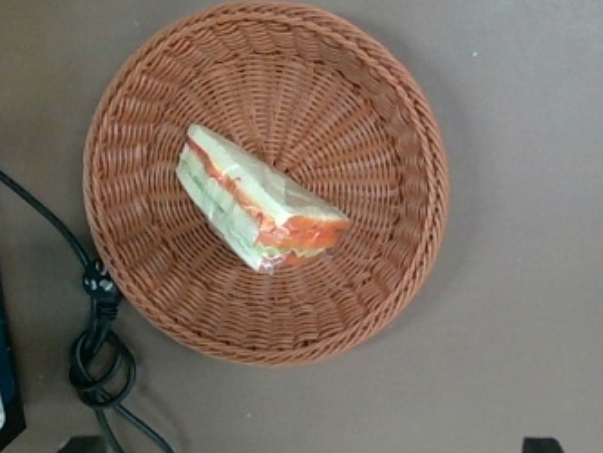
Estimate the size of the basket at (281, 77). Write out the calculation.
Actual size ≈ 28.9 cm
Edges: (84, 183), (448, 183)
Size in the image = 448 − 84 = 364 px
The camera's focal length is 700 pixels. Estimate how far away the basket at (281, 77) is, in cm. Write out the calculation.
Depth = focal length × actual size ÷ size in the image = 700 × 28.9 ÷ 364 = 55.6 cm
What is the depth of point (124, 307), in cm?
64.0
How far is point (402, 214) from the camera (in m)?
0.588
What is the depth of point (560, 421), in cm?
64.6
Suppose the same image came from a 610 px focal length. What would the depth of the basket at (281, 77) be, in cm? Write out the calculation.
Depth = focal length × actual size ÷ size in the image = 610 × 28.9 ÷ 364 = 48.4 cm
